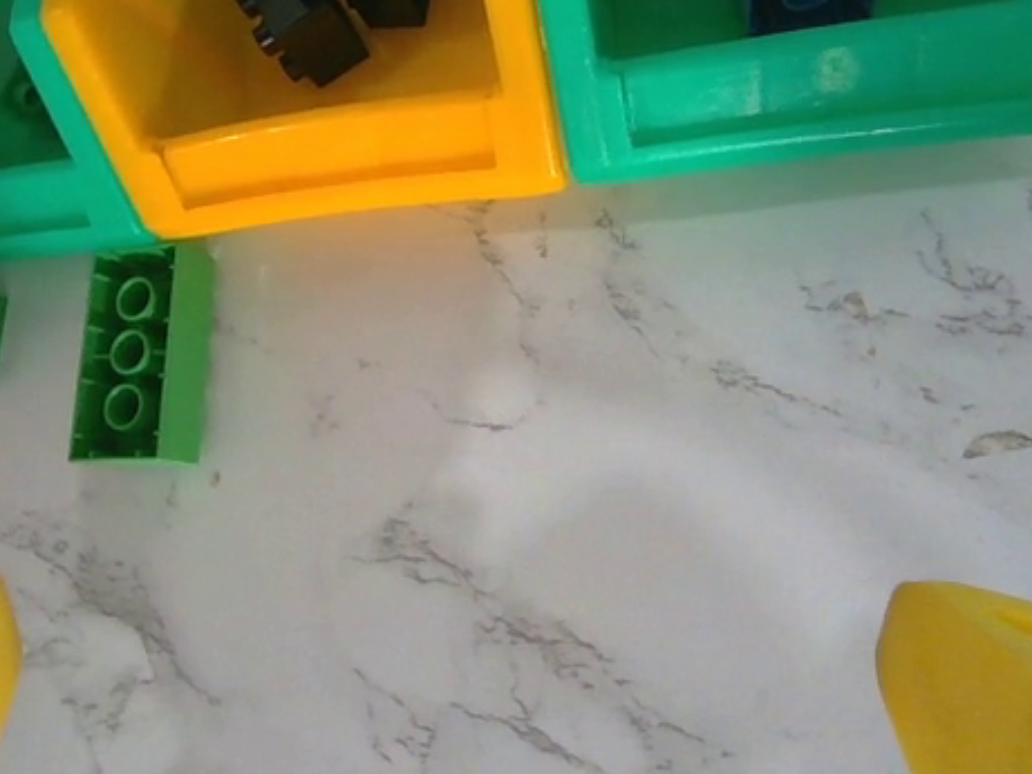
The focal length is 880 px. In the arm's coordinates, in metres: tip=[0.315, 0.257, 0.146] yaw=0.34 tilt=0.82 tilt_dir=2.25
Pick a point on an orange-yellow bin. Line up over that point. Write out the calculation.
Orange-yellow bin: at (222, 144)
Spot straight below the gripper: (637, 603)
Offset right in the image ≈ -0.091 m
Offset up in the image ≈ 0.112 m
Image right, in the arm's axes = (cos(yaw), sin(yaw)) = (cos(0.34), sin(0.34)) = (0.943, 0.333)
Image up, in the arm's axes = (-sin(yaw), cos(yaw)) = (-0.333, 0.943)
Move = offset right × image right + offset up × image up = -0.091 × (0.943, 0.333) + 0.112 × (-0.333, 0.943) = (-0.123, 0.075) m
Goal = tip + move = (0.315, 0.257) + (-0.123, 0.075) = (0.192, 0.332) m
Length of the move = √((-0.123)² + 0.075²) = 0.144 m
Lined up before the move (within 0.02 m)? 0.144 ≥ 0.02, so no
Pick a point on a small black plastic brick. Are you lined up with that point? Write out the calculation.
Small black plastic brick: at (305, 30)
Spot straight below the gripper: (637, 603)
Offset right in the image ≈ -0.078 m
Offset up in the image ≈ 0.154 m
Image right, in the arm's axes = (cos(yaw), sin(yaw)) = (cos(0.34), sin(0.34)) = (0.943, 0.333)
Image up, in the arm's axes = (-sin(yaw), cos(yaw)) = (-0.333, 0.943)
Move = offset right × image right + offset up × image up = -0.078 × (0.943, 0.333) + 0.154 × (-0.333, 0.943) = (-0.125, 0.119) m
Goal = tip + move = (0.315, 0.257) + (-0.125, 0.119) = (0.190, 0.376) m
Length of the move = √((-0.125)² + 0.119²) = 0.173 m
Lined up (within 0.02 m)? 0.173 ≥ 0.02, so no
